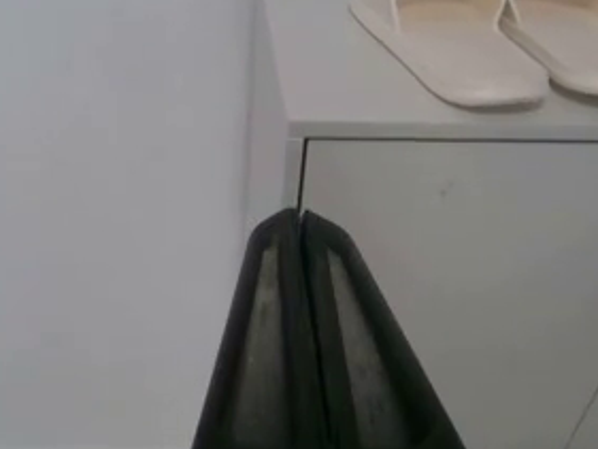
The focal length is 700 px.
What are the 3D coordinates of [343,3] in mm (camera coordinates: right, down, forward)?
(31, -161, 527)

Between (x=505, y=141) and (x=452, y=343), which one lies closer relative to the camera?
(x=505, y=141)

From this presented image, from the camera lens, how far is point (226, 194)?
2.314 ft

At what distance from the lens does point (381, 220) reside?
15.95 inches

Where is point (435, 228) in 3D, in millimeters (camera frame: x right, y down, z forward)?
(77, 3, 415)

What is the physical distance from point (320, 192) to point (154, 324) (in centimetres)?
46.1

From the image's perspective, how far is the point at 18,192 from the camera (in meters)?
0.67

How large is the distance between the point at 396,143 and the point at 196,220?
37.7cm

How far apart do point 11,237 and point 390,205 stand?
459 millimetres

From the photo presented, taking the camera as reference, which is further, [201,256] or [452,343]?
[201,256]

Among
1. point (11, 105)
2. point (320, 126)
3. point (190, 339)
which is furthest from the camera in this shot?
point (190, 339)

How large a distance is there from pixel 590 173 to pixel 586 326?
129mm

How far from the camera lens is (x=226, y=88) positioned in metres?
0.64

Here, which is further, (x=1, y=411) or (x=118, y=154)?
(x=1, y=411)

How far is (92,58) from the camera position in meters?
0.61

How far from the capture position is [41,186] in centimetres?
67.1

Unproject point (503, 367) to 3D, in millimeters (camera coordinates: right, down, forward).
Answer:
(142, 101, 502)

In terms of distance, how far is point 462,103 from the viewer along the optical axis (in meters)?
0.39

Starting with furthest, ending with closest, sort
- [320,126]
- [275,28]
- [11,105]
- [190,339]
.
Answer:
[190,339], [11,105], [275,28], [320,126]

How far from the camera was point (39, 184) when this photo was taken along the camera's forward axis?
2.196 ft

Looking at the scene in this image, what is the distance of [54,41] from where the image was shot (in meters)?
0.60

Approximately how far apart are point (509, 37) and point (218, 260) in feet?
1.29

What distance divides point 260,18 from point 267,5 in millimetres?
30
